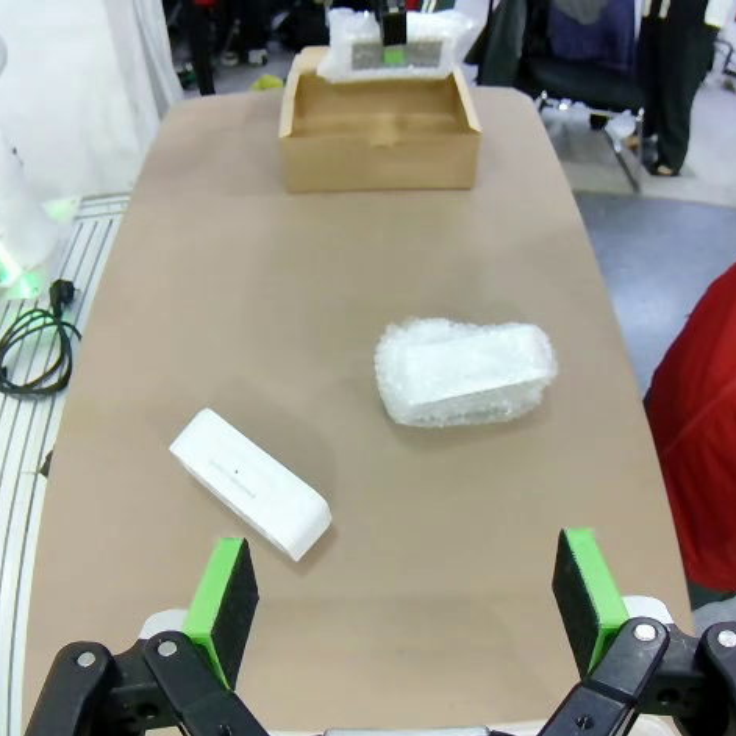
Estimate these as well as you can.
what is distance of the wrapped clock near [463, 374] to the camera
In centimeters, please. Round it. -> roughly 46 cm
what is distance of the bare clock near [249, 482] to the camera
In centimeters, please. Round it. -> roughly 42 cm
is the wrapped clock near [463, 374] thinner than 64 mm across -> no
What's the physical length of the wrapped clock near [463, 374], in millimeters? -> roughly 155 mm
